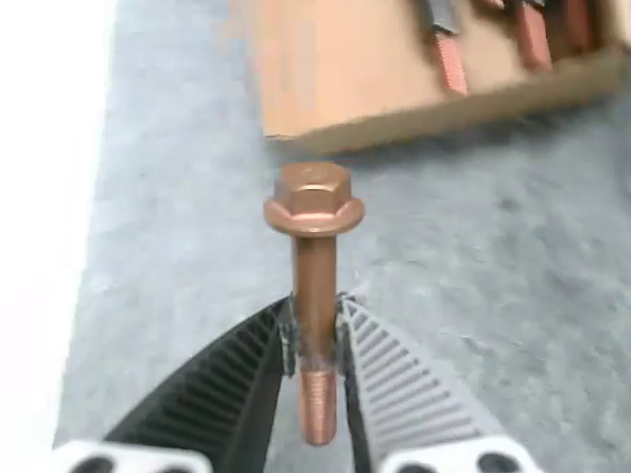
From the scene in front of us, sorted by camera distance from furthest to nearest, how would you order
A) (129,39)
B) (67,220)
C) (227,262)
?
(67,220) > (129,39) > (227,262)

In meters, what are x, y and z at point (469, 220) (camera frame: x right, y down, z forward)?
(0.073, -0.008, 0.235)

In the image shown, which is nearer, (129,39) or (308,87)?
(308,87)

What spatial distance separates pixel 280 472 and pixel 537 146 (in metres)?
0.225

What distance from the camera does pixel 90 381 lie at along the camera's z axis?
371mm

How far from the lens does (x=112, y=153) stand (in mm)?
350

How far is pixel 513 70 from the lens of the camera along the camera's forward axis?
22.1 centimetres

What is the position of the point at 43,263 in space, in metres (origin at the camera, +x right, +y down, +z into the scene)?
(-0.196, 0.020, 0.362)

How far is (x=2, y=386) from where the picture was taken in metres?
0.356

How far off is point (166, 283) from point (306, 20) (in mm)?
186

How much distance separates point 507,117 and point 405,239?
7.4 centimetres

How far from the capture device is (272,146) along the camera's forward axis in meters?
0.287

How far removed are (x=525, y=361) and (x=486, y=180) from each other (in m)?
0.084

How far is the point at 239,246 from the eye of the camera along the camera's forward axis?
11.88 inches

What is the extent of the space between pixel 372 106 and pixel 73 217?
247mm

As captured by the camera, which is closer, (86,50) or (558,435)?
(558,435)

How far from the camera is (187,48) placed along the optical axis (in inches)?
12.33

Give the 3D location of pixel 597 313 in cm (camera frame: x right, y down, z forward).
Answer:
(11.9, 3.2, 21.2)

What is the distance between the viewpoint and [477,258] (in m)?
0.234

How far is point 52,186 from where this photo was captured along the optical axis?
35.5cm

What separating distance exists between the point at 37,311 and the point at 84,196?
90 millimetres

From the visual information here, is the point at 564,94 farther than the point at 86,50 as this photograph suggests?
No

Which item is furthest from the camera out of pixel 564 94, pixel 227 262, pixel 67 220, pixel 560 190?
pixel 67 220
